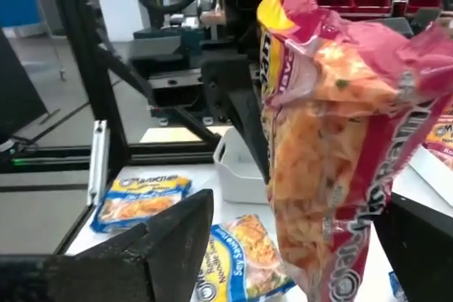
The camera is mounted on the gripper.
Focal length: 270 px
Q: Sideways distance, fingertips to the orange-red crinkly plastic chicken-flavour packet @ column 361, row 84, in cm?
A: right 1.3 cm
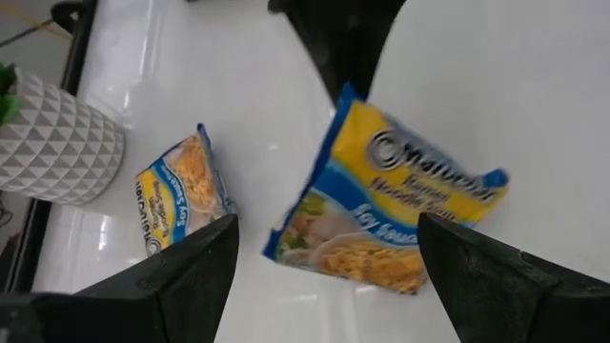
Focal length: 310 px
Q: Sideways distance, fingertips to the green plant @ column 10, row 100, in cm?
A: left 29.5 cm
